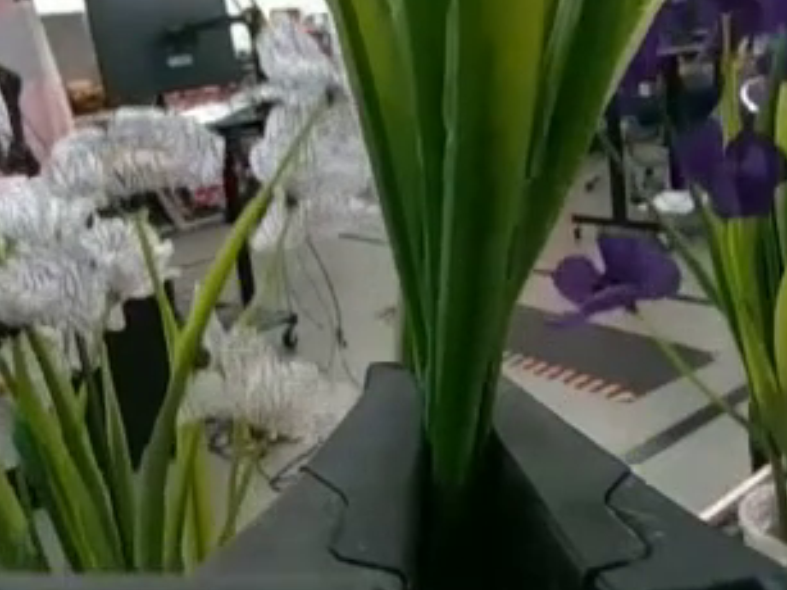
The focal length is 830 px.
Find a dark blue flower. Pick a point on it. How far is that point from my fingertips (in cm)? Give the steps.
Where the fingertips would meet: at (443, 401), depth ≈ 11.0 cm
Dark blue flower: at (737, 170), depth ≈ 17.7 cm
Ahead = object depth − fingertip depth = 17.7 − 11.0 = 6.7 cm
Right of the fingertips ≈ 6.9 cm
Down from the fingertips ≈ -3.7 cm
Total distance = √(ahead² + right² + down²) = √(6.7² + 6.9² + (-3.7)²) = 10.3 cm
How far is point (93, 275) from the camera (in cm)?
16.9
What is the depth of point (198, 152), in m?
0.161
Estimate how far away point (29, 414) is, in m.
0.172
